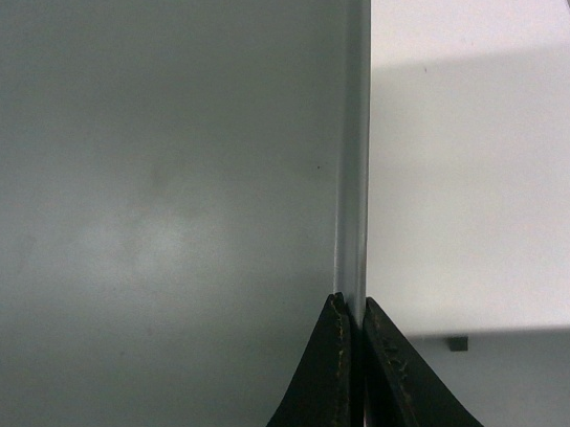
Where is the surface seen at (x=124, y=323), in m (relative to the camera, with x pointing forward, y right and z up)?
(0.118, -0.044, -0.030)

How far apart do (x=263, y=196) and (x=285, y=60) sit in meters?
0.042

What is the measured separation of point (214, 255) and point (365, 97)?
0.217ft

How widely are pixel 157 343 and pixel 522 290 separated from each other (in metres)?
0.184

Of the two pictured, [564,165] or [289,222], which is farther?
[564,165]

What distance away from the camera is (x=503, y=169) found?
240mm

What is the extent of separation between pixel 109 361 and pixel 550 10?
0.326 metres

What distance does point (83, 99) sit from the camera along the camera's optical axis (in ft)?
0.460

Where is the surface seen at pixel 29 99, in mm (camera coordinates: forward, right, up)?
(146, -85, 38)

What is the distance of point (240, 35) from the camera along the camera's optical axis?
131 mm

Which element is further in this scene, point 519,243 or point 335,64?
point 519,243

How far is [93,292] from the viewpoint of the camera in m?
0.123

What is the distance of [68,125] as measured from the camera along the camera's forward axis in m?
0.139

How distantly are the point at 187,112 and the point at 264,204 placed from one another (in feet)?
0.130

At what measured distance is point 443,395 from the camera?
2.64 inches

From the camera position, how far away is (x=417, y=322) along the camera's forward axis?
22.1cm

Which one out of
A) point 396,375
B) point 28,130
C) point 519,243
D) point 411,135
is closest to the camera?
point 396,375

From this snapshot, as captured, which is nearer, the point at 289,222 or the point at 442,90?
the point at 289,222

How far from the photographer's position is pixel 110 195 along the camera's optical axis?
0.130 metres

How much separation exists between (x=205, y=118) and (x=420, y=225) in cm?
15.8

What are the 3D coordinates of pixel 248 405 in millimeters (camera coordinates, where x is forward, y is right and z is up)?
(106, -9, -48)

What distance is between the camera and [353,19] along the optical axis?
13.7cm

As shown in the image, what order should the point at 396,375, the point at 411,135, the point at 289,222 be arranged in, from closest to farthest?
the point at 396,375 → the point at 289,222 → the point at 411,135
